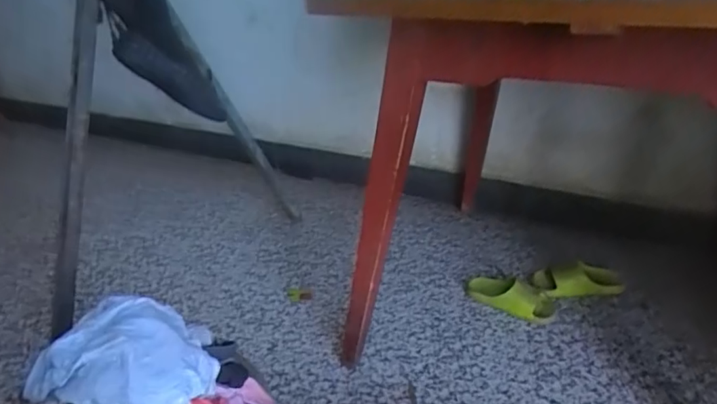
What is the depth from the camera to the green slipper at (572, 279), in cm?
107.8
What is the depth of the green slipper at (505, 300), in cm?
105.4
